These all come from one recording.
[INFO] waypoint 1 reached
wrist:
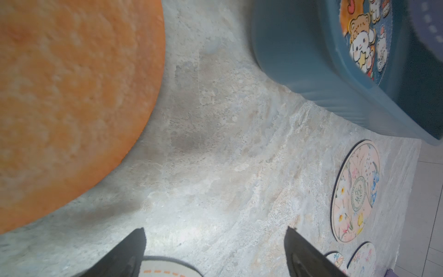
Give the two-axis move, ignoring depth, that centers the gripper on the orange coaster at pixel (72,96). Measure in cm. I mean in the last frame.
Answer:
7.7 to the left and 7.2 up
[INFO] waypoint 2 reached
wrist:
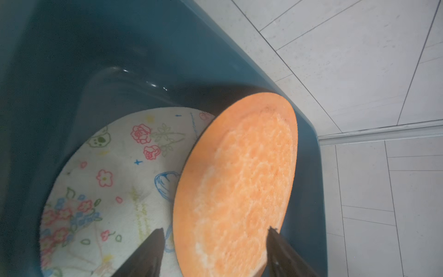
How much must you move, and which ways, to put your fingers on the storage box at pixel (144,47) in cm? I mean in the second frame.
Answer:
5.2 to the left, 9.5 up and 6.4 forward
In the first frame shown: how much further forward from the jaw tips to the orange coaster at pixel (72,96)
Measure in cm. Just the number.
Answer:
2.1
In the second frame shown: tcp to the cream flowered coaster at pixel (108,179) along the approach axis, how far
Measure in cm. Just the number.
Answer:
2.6
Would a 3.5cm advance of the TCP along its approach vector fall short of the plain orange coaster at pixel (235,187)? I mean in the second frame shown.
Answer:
yes
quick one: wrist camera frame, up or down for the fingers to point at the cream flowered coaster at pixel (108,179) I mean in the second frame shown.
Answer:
up
